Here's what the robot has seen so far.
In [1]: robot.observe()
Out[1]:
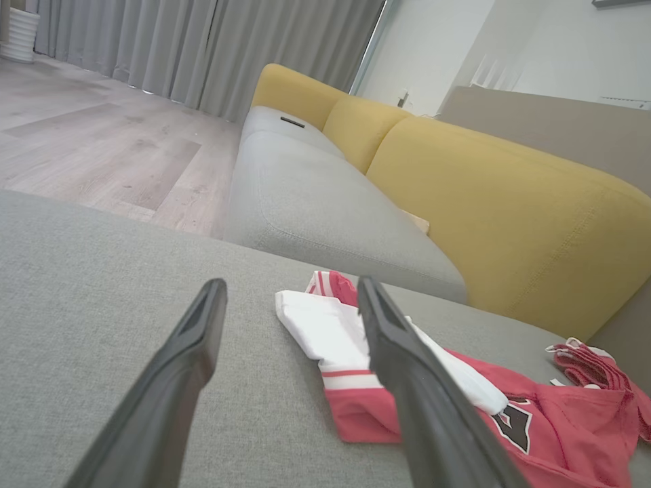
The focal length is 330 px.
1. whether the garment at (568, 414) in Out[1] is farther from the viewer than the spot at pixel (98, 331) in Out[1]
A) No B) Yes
B)
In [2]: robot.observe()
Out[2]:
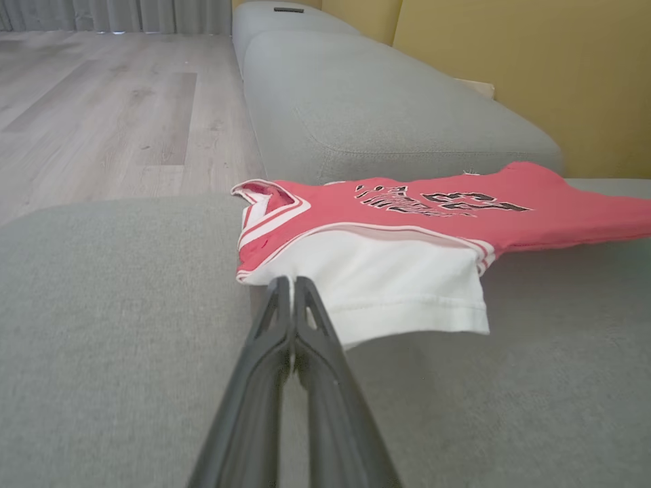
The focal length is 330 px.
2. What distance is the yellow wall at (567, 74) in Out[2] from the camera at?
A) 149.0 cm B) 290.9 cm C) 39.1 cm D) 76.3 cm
D)
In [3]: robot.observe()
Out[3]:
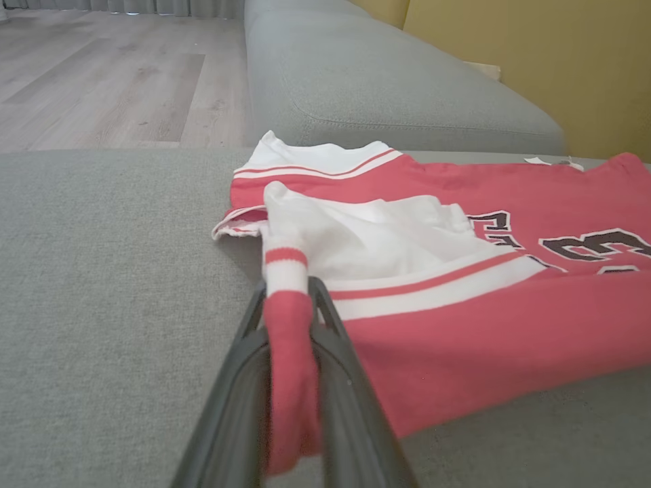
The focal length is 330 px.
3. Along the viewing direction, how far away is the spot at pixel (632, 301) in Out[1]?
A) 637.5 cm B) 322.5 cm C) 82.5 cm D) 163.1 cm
C)
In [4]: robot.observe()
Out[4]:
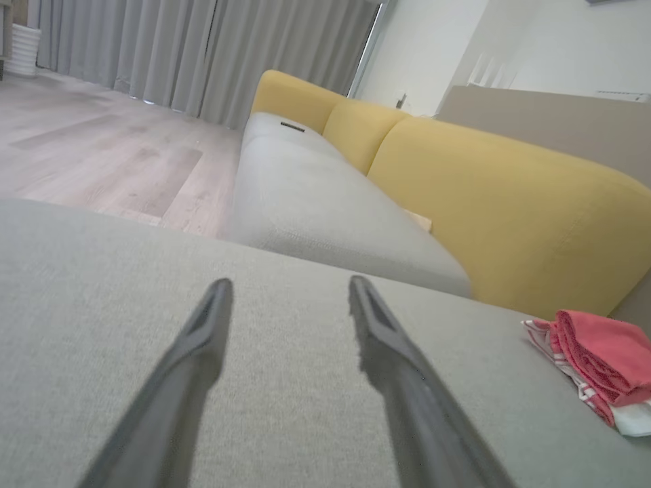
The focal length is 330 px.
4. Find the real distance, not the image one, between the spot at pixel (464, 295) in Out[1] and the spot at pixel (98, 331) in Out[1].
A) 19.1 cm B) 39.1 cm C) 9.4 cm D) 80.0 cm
D)
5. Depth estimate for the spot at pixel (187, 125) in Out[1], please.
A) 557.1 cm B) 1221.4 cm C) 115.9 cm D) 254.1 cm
D)
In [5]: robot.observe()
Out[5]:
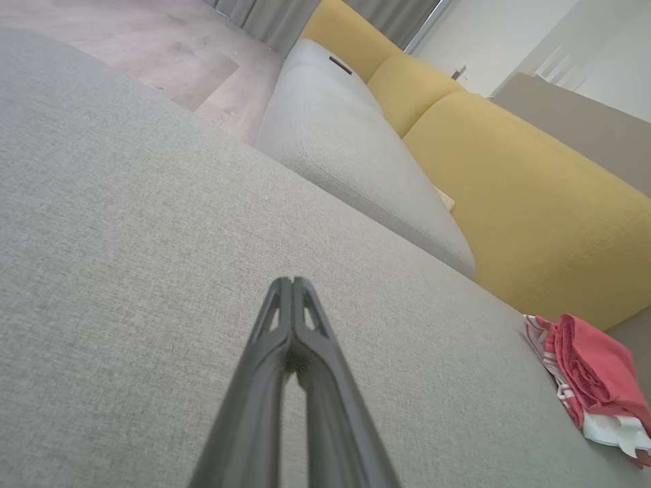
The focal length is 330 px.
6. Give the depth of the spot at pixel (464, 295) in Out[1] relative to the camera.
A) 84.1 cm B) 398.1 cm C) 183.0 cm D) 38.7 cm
A)
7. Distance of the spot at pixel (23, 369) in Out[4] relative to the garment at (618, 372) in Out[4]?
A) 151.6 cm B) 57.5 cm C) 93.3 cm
B)
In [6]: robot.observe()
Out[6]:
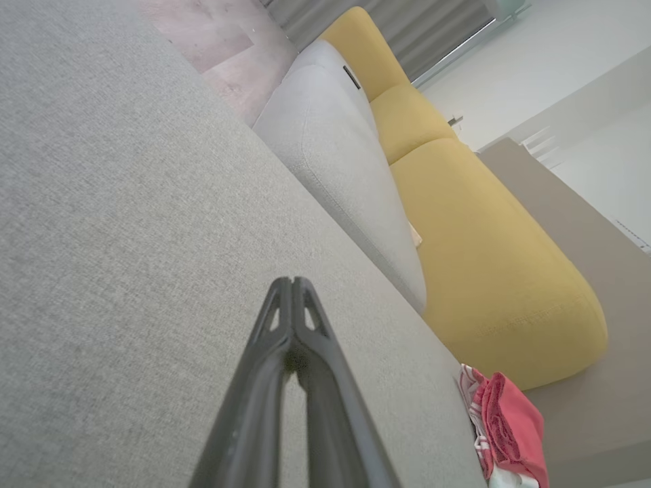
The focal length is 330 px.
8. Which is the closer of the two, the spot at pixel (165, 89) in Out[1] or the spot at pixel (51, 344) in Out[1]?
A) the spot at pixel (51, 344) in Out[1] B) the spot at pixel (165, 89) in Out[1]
A)
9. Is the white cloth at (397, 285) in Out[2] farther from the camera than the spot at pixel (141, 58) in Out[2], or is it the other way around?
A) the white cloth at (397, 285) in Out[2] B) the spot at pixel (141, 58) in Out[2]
B)
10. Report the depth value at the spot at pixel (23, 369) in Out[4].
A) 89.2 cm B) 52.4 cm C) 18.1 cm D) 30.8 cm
C)
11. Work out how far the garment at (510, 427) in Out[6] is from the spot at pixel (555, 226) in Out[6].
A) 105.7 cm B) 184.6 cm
A)
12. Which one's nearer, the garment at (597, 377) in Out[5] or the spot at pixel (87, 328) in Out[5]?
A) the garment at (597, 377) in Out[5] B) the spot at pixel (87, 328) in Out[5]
B)
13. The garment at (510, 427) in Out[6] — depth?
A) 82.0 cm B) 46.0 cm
B)
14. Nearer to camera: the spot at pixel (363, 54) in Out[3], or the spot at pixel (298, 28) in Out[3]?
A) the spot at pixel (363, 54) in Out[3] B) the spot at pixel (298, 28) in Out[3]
A)
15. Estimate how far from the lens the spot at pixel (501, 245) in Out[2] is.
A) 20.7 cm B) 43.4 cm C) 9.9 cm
A)
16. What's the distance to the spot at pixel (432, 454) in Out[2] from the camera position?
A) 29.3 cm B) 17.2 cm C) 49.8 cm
B)
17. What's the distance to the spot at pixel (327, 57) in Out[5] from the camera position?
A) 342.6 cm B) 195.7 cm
B)
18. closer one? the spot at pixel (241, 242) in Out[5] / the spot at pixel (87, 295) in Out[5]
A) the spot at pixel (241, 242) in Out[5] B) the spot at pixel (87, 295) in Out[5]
B)
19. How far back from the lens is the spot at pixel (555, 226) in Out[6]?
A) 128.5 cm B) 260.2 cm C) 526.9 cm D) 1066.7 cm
A)
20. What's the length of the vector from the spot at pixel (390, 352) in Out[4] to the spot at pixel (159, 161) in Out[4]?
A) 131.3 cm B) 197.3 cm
B)
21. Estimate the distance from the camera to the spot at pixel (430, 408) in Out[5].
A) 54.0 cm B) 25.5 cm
B)
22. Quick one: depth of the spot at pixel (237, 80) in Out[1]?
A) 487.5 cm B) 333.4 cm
B)
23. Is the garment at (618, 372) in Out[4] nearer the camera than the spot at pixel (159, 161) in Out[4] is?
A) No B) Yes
B)
